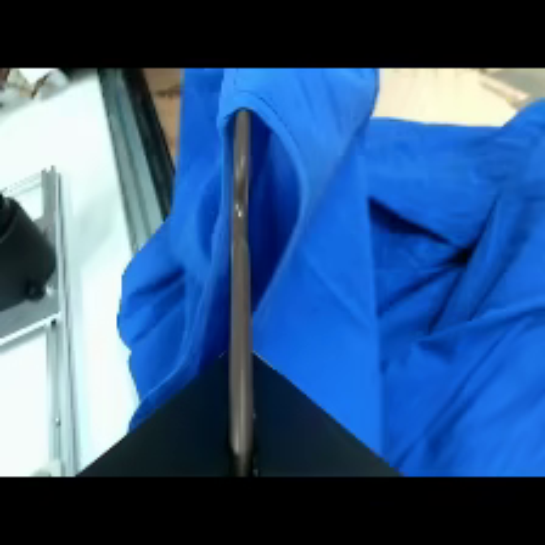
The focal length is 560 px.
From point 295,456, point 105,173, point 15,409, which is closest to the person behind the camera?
point 295,456

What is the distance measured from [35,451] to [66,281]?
214mm

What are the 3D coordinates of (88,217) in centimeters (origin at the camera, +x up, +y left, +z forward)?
(10.9, 18.9, 71.4)

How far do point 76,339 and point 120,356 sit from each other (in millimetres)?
67

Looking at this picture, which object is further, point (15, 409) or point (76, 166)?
point (76, 166)

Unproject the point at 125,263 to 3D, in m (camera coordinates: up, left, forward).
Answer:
(0.044, 0.125, 0.628)

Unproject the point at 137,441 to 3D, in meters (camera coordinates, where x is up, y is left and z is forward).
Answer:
(-0.029, 0.021, 0.116)

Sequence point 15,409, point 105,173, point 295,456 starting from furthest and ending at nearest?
point 105,173 > point 15,409 > point 295,456

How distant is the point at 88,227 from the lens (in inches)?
27.57

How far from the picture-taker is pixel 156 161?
0.722 metres

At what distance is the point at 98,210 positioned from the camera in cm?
71.6

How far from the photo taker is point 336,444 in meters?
0.103

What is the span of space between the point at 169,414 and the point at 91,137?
0.804 meters

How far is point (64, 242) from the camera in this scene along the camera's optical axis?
69.5cm

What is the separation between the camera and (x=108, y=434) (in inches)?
19.11

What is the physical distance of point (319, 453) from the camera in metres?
0.101

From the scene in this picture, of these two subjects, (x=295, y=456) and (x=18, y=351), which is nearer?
(x=295, y=456)

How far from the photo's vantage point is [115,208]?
70.5 centimetres

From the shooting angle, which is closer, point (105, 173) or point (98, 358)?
point (98, 358)

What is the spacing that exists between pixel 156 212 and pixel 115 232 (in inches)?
2.34

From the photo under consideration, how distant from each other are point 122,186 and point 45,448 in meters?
0.362

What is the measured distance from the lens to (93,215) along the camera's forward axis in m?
0.713

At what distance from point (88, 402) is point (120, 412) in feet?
0.131
